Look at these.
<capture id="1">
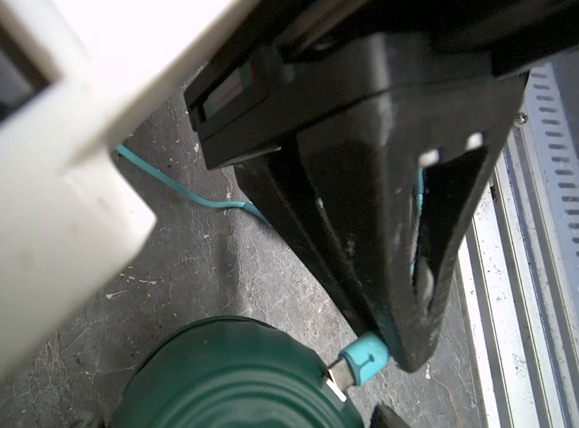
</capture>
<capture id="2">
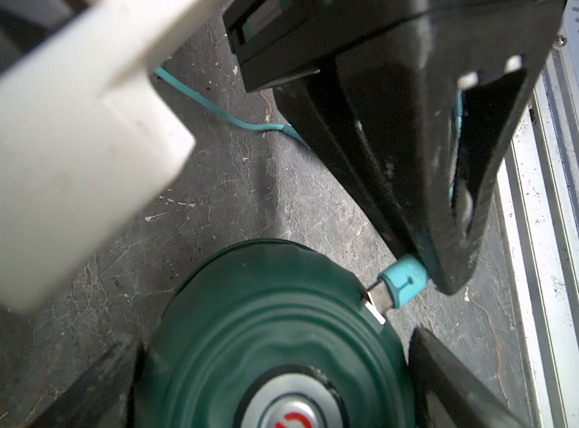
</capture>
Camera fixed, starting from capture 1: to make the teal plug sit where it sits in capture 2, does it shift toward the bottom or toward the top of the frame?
Toward the top.
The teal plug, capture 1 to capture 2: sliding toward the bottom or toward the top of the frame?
Toward the top.
